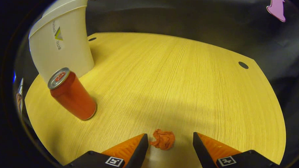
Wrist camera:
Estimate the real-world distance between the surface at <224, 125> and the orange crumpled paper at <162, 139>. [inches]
About 5.2in.
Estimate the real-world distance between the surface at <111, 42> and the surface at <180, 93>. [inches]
About 17.0in.
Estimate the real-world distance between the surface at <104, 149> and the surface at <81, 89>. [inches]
About 5.2in.
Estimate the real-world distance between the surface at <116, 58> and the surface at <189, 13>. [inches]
About 14.6in.
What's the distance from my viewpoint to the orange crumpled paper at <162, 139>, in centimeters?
15.1cm.
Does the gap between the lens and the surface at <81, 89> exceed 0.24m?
no
